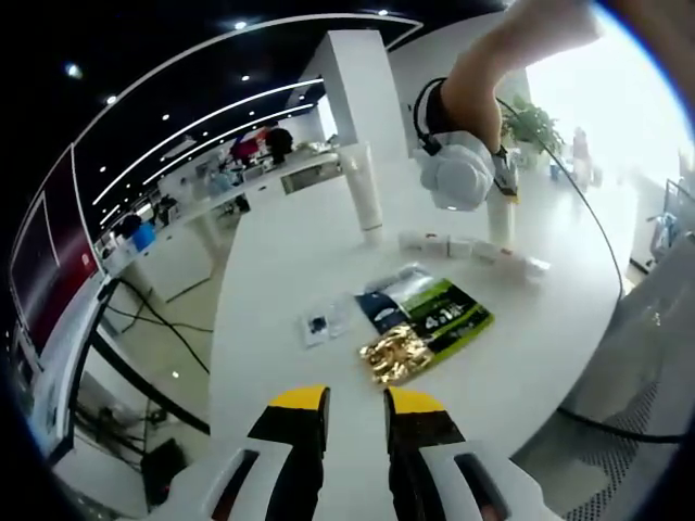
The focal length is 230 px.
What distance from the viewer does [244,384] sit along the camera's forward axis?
0.767ft

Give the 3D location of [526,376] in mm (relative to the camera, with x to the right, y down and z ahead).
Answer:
(162, 91, 166)

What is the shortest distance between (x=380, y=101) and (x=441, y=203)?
2.818m

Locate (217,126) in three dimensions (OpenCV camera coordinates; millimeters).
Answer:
(-3233, -3584, 3611)

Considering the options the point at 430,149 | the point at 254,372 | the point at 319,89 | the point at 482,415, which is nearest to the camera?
the point at 482,415

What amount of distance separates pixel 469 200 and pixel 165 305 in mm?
3182

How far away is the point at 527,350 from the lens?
0.186 metres

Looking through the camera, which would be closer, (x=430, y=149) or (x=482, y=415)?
(x=482, y=415)

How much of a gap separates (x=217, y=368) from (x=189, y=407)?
1.333m

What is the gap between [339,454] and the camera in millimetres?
158

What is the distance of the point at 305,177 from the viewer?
293.3cm

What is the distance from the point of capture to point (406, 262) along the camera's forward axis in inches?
14.05

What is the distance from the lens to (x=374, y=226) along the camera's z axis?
403mm

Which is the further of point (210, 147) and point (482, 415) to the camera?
point (210, 147)

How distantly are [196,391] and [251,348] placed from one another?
54.48 inches

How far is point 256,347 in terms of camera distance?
281mm

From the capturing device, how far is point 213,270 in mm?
2383

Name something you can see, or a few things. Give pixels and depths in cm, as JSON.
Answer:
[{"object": "tall white tube", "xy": [366, 190], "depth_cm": 36.2}, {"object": "small white packet", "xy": [320, 325], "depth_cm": 28.9}, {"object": "gold foil packet", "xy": [397, 354], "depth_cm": 22.6}]
